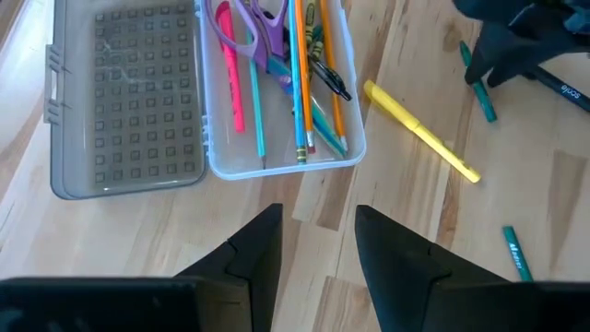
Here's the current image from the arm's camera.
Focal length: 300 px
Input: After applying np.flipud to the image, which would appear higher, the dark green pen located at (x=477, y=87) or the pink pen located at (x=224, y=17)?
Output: the dark green pen
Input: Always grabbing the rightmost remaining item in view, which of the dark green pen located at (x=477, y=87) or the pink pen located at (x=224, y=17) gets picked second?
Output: the pink pen
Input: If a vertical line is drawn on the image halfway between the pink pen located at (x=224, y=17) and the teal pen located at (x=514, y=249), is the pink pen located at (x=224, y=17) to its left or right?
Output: left
